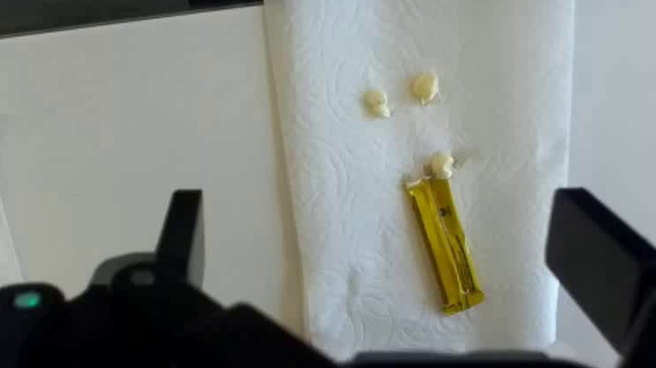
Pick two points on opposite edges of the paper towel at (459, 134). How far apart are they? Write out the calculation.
Physical size ~ 17.9 cm
Edge pixels: (284, 143), (568, 129)
Size in the image = sqrt((568 - 284)**2 + (143 - 129)**2) = 284 px
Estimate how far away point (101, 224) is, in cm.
36.3
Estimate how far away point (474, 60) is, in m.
0.378
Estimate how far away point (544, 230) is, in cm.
41.3
